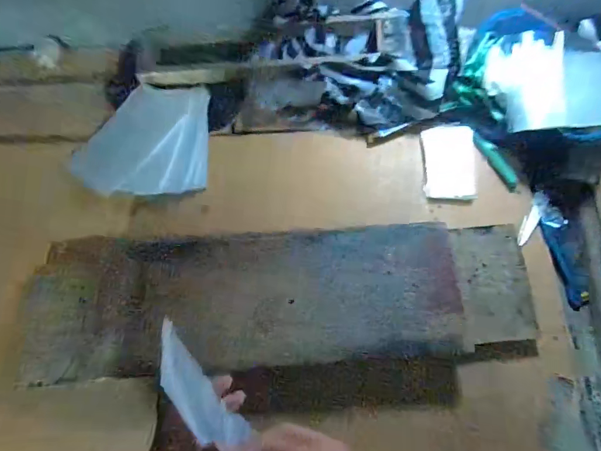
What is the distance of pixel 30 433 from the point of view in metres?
0.659

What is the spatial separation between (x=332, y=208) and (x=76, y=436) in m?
0.611

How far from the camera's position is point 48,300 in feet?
1.734

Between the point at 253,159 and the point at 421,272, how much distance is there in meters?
0.341

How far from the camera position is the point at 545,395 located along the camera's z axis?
21.08 inches

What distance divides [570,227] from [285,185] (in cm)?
45.6

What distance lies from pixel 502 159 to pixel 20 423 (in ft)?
2.920

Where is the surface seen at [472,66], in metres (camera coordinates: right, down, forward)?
(0.259, -0.239, 0.596)

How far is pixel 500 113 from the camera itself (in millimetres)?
598

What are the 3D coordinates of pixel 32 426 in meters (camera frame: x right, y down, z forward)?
(-0.450, 0.338, 0.663)

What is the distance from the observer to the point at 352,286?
1.752ft

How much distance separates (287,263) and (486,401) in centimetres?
32.1

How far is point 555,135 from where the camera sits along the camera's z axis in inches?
22.49

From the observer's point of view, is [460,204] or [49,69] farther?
[49,69]

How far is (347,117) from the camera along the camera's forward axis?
643 mm

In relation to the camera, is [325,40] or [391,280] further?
[325,40]

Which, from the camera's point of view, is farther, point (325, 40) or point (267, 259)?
point (325, 40)

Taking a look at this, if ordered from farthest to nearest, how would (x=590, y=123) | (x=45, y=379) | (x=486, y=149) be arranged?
(x=486, y=149) → (x=590, y=123) → (x=45, y=379)

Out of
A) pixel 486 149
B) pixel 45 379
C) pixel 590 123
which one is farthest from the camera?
pixel 486 149

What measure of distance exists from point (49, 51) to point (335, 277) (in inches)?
24.33

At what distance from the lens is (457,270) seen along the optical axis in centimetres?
55.0

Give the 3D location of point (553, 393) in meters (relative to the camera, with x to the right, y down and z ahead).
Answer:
(0.344, 0.229, 0.537)

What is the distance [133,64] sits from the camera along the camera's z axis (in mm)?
665
